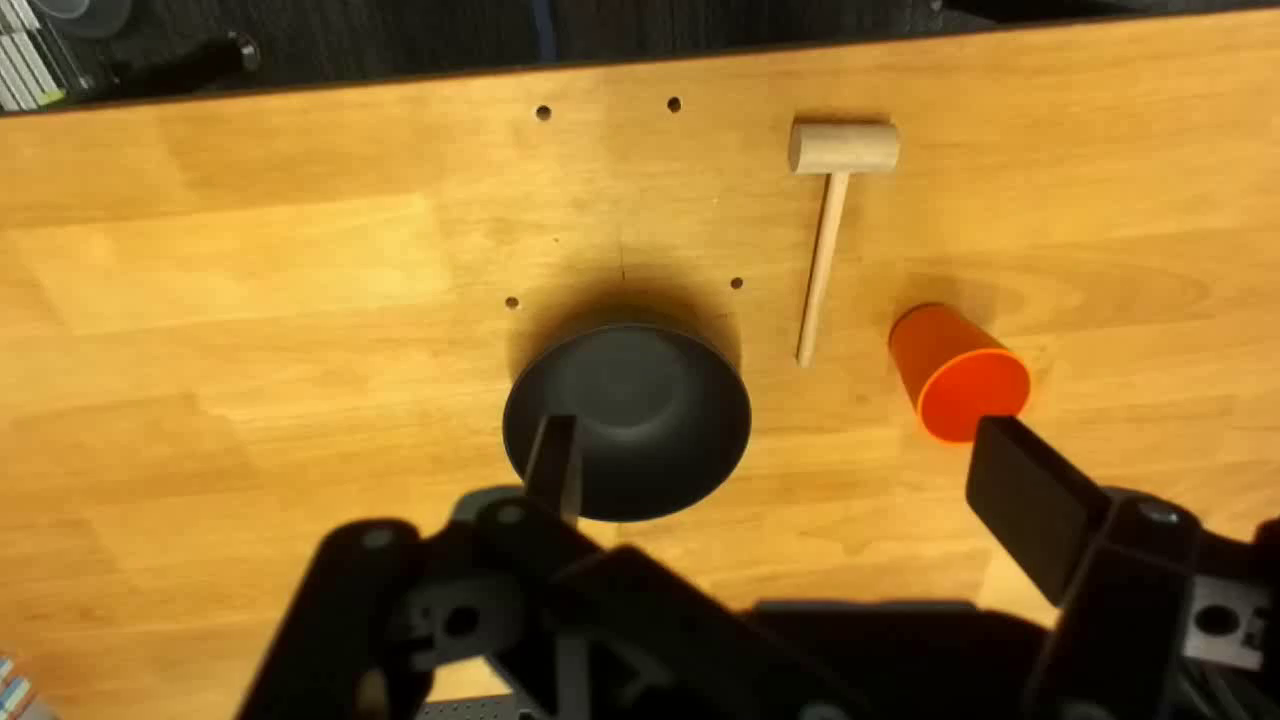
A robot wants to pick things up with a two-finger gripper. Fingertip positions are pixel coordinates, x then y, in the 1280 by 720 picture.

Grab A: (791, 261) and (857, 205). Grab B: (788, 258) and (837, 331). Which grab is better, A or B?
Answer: A

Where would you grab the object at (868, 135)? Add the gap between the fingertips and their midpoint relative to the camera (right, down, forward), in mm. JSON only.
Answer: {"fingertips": [[798, 252], [843, 251]], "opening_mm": 32, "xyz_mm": [124, -78, 515]}

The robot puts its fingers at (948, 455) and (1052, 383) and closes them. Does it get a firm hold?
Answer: No

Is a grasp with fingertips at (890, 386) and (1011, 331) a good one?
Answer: Yes

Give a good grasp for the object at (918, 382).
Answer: [[899, 410], [1016, 338]]

